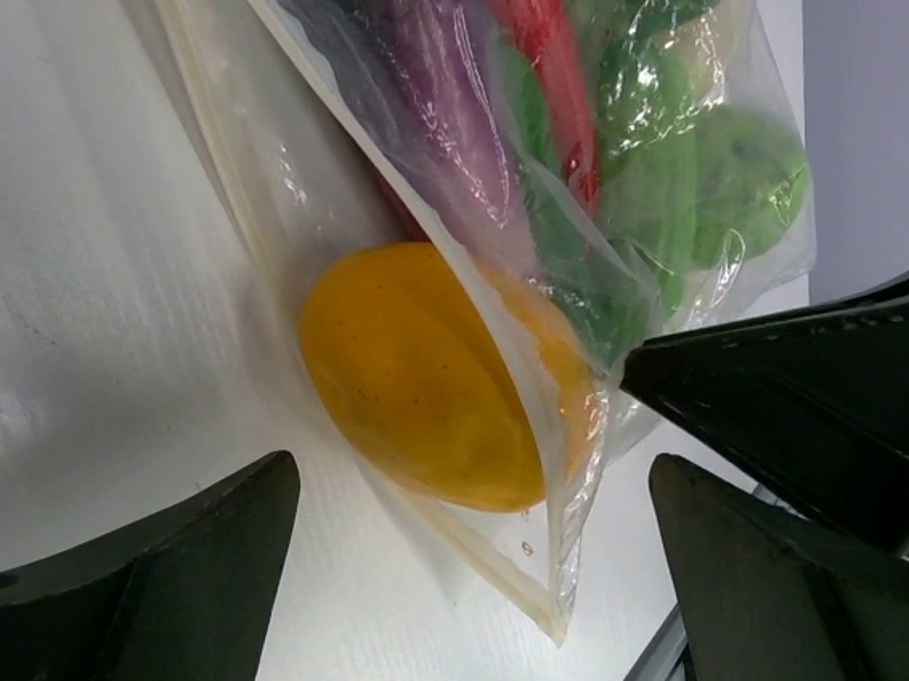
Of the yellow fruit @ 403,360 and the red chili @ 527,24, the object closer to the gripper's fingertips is the yellow fruit.
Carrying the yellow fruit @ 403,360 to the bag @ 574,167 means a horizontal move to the right in the frame.
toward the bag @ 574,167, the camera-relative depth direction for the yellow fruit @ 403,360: farther
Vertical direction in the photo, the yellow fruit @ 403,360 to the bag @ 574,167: up.
